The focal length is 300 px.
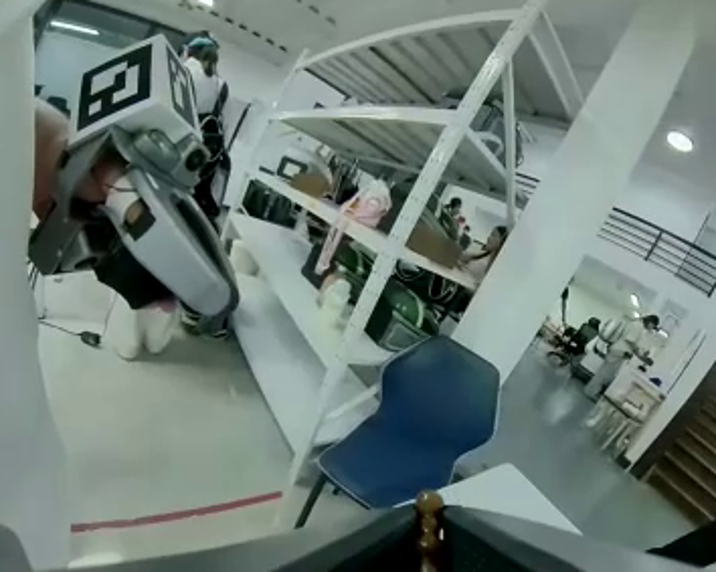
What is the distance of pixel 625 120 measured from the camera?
2.923 feet

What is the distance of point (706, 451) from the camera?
53.96 inches

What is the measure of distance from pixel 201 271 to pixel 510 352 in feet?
3.942

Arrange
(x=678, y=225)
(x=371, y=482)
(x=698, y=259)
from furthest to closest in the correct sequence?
(x=678, y=225), (x=698, y=259), (x=371, y=482)

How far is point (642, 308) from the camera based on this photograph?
4.212 meters

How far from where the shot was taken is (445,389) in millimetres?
998

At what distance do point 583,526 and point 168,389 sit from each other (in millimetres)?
2318

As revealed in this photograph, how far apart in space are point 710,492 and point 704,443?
19.04 inches

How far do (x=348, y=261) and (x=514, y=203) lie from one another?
84.1 centimetres

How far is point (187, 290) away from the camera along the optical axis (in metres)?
0.206

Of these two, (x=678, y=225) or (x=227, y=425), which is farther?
(x=678, y=225)

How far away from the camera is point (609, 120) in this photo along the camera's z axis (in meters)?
0.913

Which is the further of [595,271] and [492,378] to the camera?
[595,271]

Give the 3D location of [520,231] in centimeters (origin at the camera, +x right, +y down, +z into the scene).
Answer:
(59.5, -23.0, 106.4)

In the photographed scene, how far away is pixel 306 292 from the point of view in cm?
159.6

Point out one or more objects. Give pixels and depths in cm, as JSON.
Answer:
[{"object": "thin stick", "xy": [425, 530], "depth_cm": 8.0}]

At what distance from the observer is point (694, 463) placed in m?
1.389

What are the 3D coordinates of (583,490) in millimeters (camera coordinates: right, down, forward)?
(1413, 1275, 1309)
